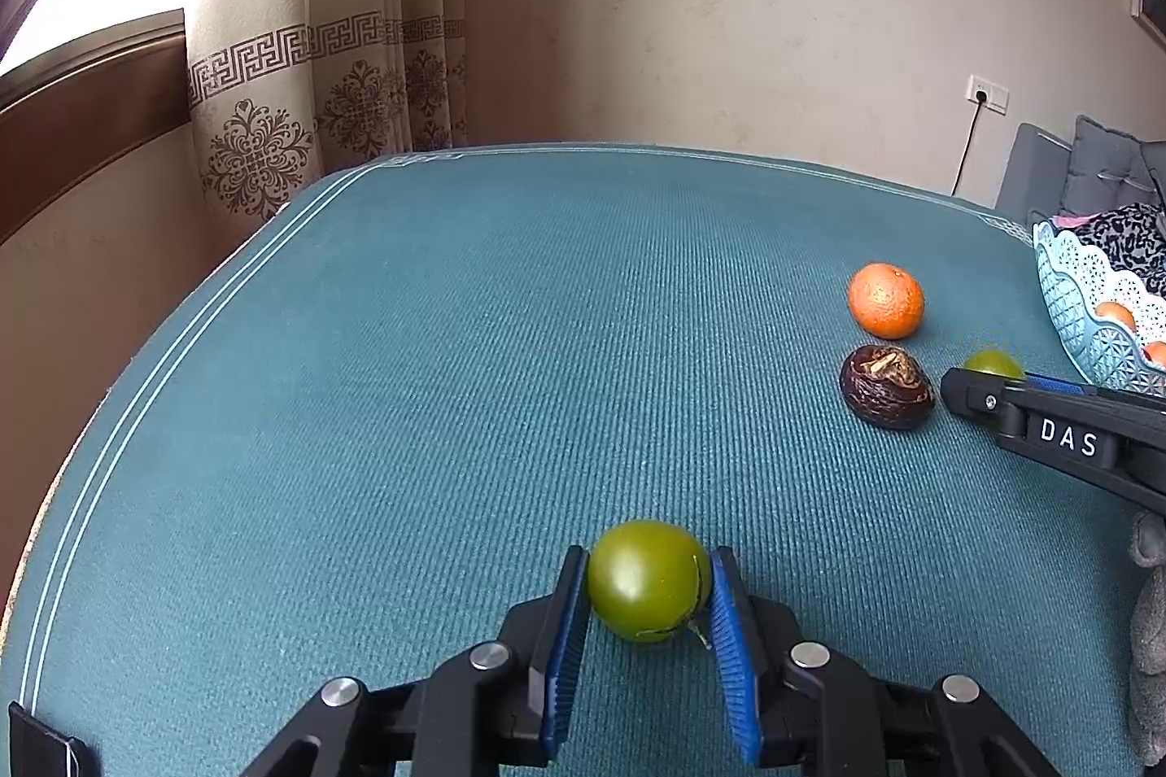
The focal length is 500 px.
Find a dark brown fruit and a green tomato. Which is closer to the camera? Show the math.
Dark brown fruit: pixel (888, 390), depth ≈ 17.5 cm
Green tomato: pixel (648, 570), depth ≈ 10.6 cm
Compare the depths: 10.6 < 17.5
Closer: green tomato
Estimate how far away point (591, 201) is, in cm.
31.3
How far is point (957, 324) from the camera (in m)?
0.252
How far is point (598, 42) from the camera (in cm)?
99.6
